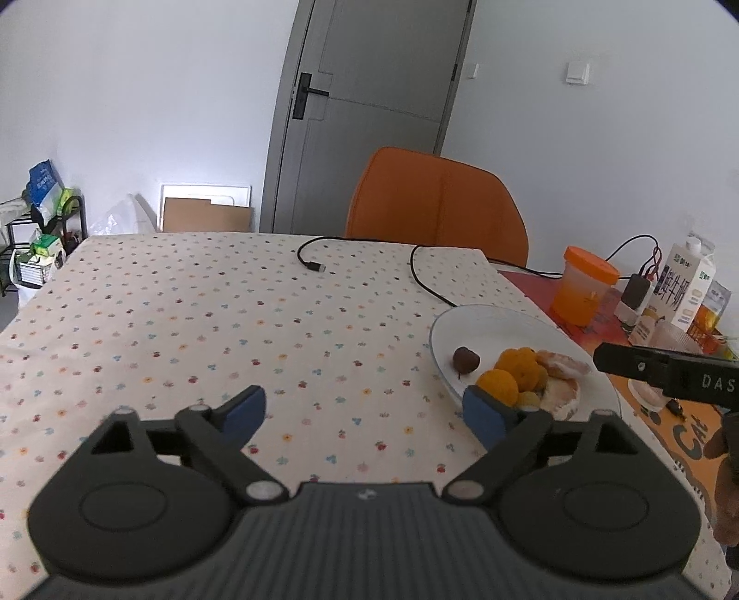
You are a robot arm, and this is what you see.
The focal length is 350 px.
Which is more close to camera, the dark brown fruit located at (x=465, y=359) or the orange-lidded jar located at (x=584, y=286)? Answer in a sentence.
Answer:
From the camera's viewpoint, the closer of the dark brown fruit located at (x=465, y=359) and the orange-lidded jar located at (x=584, y=286) is the dark brown fruit.
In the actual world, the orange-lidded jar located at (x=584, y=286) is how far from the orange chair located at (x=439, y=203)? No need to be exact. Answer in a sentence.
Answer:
Measured in 3D, the distance from the orange-lidded jar located at (x=584, y=286) to the orange chair located at (x=439, y=203) is 441 millimetres.
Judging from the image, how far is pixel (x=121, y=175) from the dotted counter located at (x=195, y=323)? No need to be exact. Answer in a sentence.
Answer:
The distance from pixel (x=121, y=175) to the dotted counter located at (x=195, y=323) is 1595 millimetres.
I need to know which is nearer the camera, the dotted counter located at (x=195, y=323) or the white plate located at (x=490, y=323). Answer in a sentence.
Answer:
Looking at the dotted counter located at (x=195, y=323) and the white plate located at (x=490, y=323), the camera sits closer to the dotted counter.
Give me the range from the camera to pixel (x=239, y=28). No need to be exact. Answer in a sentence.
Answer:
From the viewpoint of this photo, pixel (x=239, y=28) is 1103 millimetres away.
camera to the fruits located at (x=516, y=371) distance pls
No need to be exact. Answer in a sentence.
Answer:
Seen from the camera, the fruits located at (x=516, y=371) lie at a depth of 278 millimetres.
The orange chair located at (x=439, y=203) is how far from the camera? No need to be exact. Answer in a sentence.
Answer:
The distance from the camera to the orange chair located at (x=439, y=203) comes out to 800 millimetres.
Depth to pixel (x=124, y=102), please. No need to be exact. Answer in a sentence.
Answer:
The distance from the camera to pixel (x=124, y=102) comes out to 1104 millimetres.
